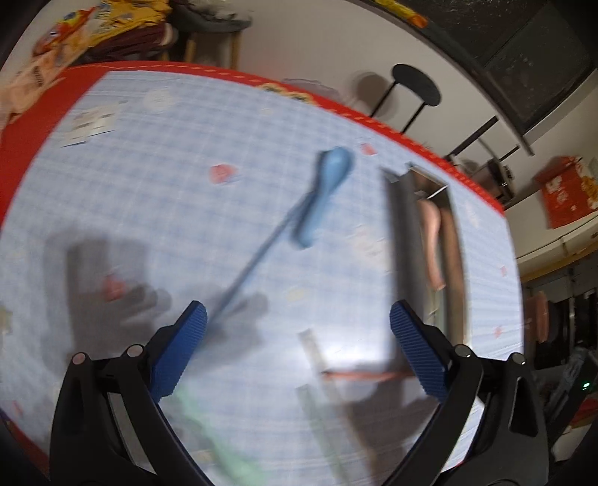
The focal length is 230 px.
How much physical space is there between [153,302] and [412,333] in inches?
7.60

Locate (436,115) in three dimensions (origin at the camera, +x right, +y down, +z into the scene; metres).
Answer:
(0.762, -0.690, 0.977)

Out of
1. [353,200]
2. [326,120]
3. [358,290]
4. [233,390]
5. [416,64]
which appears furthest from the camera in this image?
[416,64]

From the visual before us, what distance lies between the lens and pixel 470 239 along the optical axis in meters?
0.361

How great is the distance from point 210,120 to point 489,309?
565 millimetres

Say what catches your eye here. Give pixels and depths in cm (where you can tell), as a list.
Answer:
- blue spoon [325,190]: 24.8 cm
- beige chopstick [317,355]: 19.8 cm
- green spoon [234,464]
- tray [416,257]: 25.0 cm

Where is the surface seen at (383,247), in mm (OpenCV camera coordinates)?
(104, 9, 271)

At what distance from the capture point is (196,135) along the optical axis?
237 mm

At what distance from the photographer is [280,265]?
21.8cm

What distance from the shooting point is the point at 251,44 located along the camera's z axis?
2.430 ft

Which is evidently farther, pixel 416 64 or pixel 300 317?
pixel 416 64

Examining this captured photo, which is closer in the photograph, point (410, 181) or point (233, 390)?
point (233, 390)

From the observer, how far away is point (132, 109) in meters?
0.219

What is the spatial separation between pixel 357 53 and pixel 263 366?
1.152 metres

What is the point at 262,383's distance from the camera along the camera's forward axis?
0.565 ft

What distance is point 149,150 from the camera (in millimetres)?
210

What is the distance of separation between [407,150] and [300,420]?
0.452 m

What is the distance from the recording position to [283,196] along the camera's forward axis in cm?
24.7
